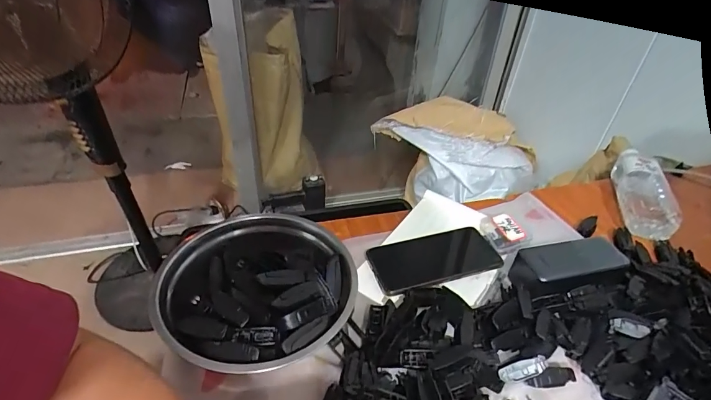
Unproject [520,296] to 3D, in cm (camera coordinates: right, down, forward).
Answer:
(18.4, 10.8, 42.9)

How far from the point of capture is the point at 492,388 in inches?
14.58

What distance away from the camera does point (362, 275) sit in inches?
19.29

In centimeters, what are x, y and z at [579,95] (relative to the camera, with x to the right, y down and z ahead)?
(78.4, -36.4, 134.5)

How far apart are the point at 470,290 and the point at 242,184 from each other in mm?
1205

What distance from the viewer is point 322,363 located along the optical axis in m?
0.39

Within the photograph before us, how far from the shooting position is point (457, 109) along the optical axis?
3.735 ft

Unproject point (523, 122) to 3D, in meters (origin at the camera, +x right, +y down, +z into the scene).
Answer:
(0.608, -0.280, 1.391)

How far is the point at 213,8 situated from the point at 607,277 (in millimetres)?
1082

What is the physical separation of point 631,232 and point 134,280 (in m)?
1.23

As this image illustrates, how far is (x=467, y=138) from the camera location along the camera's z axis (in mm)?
1104

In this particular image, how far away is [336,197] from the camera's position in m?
1.44

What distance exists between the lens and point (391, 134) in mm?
1233

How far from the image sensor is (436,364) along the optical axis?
354 mm

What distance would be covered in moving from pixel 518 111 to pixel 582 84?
8.78 inches

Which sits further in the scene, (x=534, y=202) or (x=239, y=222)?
(x=534, y=202)

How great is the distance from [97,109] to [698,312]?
1.06 metres

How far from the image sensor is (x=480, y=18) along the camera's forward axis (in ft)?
3.89

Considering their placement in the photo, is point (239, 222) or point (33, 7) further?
point (33, 7)

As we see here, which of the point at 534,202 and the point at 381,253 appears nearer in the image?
the point at 381,253

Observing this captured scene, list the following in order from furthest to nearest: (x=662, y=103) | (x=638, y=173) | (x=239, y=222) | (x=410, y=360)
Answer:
1. (x=662, y=103)
2. (x=638, y=173)
3. (x=239, y=222)
4. (x=410, y=360)

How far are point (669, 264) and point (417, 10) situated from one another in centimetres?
112.2

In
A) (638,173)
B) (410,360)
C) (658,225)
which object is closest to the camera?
(410,360)
